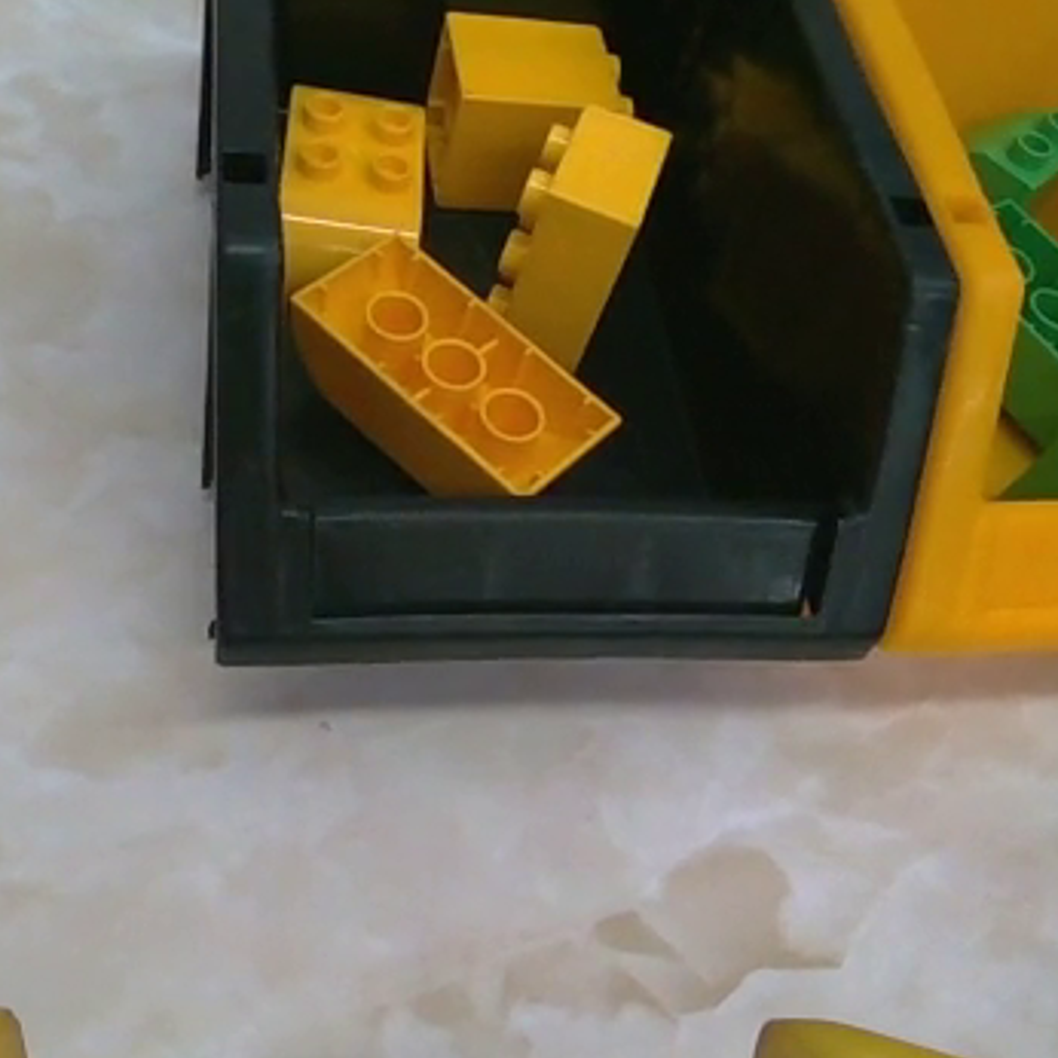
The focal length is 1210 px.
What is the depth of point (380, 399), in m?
0.239
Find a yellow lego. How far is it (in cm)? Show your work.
Pixel: (432, 374)
Opposite edges: (319, 283), (554, 478)
Span in the image = sqrt((554 - 319)^2 + (478 - 283)^2) = 305 px
True span: about 6.3 cm
Depth = focal length * true span / span in the image = 1210 * 6.3 / 305 = 25.0 cm
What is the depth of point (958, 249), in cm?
19.8
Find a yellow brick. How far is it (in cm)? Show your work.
Pixel: (594, 181)
Opposite edges: (526, 332), (623, 118)
Span in the image = sqrt((623 - 526)^2 + (332 - 118)^2) = 235 px
True span: about 4.7 cm
Depth = focal length * true span / span in the image = 1210 * 4.7 / 235 = 24.2 cm
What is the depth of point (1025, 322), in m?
0.272
